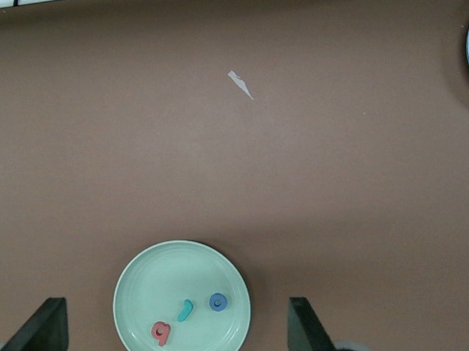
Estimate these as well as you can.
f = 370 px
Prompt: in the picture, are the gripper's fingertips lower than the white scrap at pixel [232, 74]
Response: yes

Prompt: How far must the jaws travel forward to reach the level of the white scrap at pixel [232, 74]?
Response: 15.9 in

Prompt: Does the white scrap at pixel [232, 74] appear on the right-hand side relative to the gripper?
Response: yes

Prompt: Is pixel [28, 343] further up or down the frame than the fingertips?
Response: down

